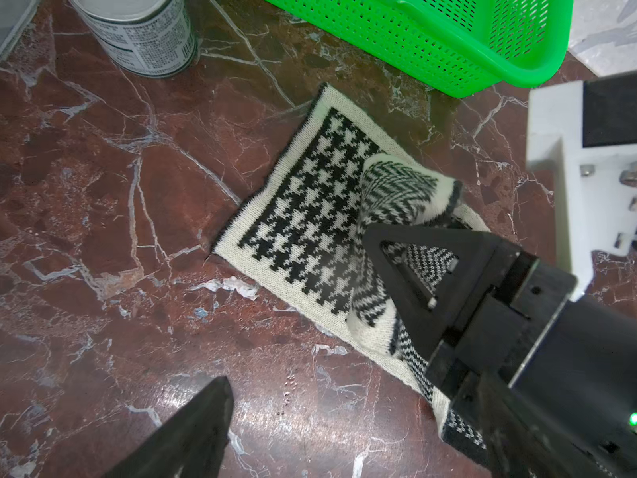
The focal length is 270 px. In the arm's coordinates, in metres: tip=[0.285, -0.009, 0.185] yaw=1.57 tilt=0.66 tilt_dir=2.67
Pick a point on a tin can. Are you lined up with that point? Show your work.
Tin can: pixel (139, 33)
Going straight down, the gripper lands at: (294, 312)
Offset right in the image ≈ -0.119 m
Offset up in the image ≈ 0.195 m
Image right, in the arm's axes = (cos(yaw), sin(yaw)) = (cos(1.57), sin(1.57)) = (0.001, 1.000)
Image up, in the arm's axes = (-sin(yaw), cos(yaw)) = (-1.000, 0.001)
Move = offset right · image right + offset up · image up = -0.119 · (0.001, 1.000) + 0.195 · (-1.000, 0.001) = (-0.195, -0.119) m
New position = tip + move = (0.285, -0.009) + (-0.195, -0.119) = (0.090, -0.128) m
Length of the move = √((-0.195)² + (-0.119)²) = 0.228 m
Lined up (within 0.02 m)? 0.228 ≥ 0.02, so no
